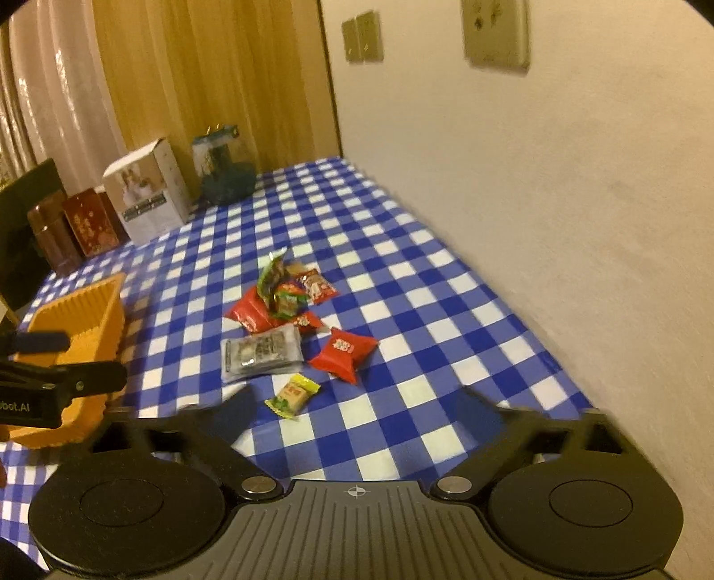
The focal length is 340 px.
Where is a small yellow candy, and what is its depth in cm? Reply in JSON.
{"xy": [292, 396], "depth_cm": 28.5}
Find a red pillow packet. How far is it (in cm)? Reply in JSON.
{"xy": [344, 355], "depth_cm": 29.6}
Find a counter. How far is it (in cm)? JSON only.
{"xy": [402, 277], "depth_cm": 40.2}
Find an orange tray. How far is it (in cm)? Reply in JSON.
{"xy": [78, 321], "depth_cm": 40.7}
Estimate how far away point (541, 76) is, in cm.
18.1
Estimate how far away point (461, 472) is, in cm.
6.1
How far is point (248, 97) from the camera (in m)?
0.613
